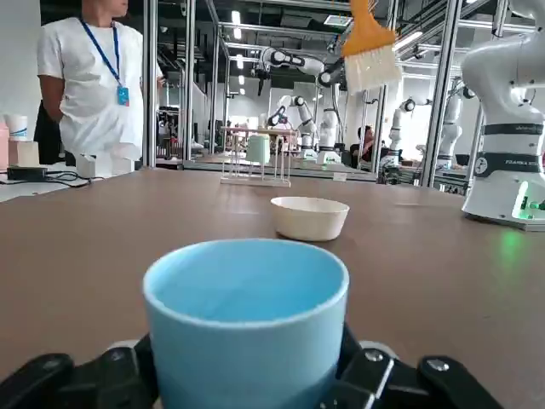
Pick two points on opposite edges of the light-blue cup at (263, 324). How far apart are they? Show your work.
True size: about 5.7 cm
Edges: (149, 324), (342, 324)
Size in the image = 342 - 149 = 193 px
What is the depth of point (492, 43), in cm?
68.8
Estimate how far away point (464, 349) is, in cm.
22.9
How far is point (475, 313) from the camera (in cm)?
28.3
